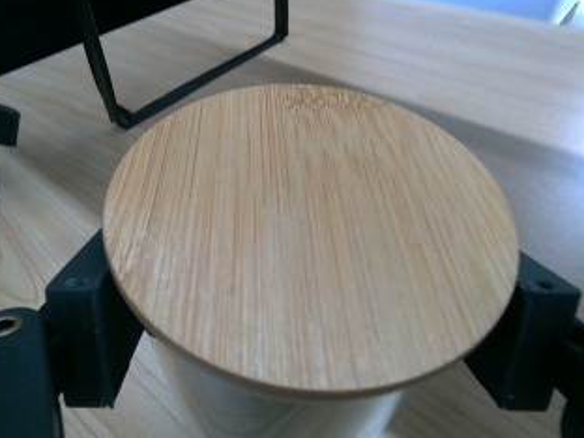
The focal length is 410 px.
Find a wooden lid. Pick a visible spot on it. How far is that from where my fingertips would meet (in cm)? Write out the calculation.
Where the fingertips would meet: pixel (283, 244), depth ~ 11.2 cm
Wooden lid: pixel (311, 236), depth ~ 5.4 cm
Forward = object depth - fingertip depth = 5.4 - 11.2 = -5.8 cm
Right of the fingertips ~ -0.1 cm
Down from the fingertips ~ -0.5 cm
Straight-line distance = sqrt(forward**2 + right**2 + down**2) = sqrt((-5.8)**2 + (-0.1)**2 + (-0.5)**2) = 5.8 cm
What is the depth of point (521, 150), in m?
0.259
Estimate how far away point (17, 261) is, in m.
0.214
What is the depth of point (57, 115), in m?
0.319
